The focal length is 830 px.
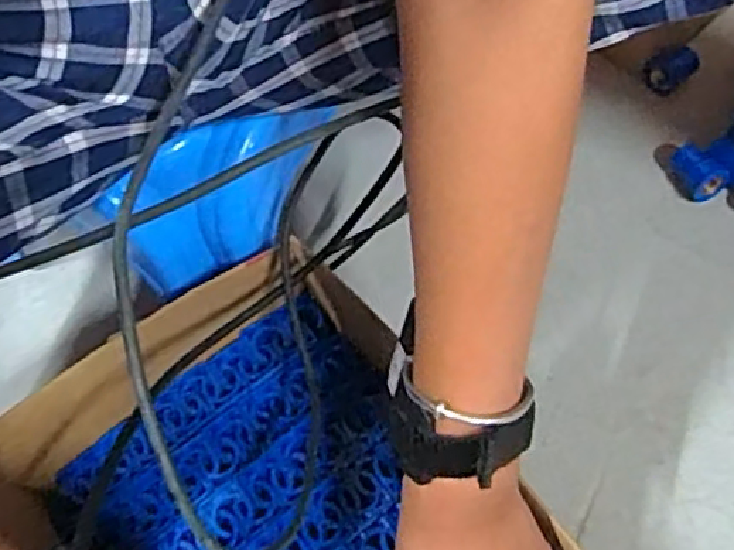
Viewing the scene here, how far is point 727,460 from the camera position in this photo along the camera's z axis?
1.750 ft

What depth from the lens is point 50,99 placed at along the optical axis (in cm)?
35.9

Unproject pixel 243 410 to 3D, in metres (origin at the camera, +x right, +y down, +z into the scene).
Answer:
(-0.074, 0.082, 0.529)

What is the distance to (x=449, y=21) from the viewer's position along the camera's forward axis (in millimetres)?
266

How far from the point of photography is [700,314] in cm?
57.9

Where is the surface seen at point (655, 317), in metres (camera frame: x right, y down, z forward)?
(0.209, 0.029, 0.584)

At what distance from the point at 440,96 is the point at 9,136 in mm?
190

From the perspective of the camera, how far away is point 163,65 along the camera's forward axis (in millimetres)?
365

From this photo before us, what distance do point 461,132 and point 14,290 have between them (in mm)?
471

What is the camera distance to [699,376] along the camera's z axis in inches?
22.00

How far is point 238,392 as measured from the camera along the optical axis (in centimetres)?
53.5

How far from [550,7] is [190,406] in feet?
1.191

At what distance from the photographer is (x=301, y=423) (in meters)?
0.518

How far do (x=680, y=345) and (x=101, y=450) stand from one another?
387 mm

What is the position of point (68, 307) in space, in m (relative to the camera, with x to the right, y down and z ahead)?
(-0.219, 0.021, 0.638)

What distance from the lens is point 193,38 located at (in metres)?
0.364

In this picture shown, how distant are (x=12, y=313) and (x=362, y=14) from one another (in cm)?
39.6
